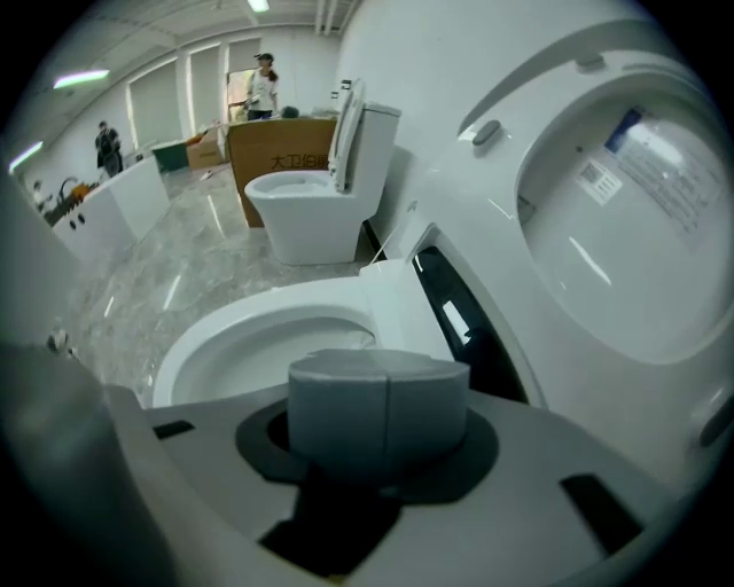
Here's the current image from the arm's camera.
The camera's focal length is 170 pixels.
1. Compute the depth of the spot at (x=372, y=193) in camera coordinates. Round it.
63 centimeters
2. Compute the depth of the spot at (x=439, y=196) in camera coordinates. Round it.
18 centimeters
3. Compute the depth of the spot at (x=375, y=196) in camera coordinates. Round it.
64 centimeters
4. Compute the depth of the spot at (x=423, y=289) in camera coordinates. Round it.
21 centimeters
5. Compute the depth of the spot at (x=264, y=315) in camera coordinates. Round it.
26 centimeters
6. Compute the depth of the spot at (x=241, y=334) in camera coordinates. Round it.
26 centimeters
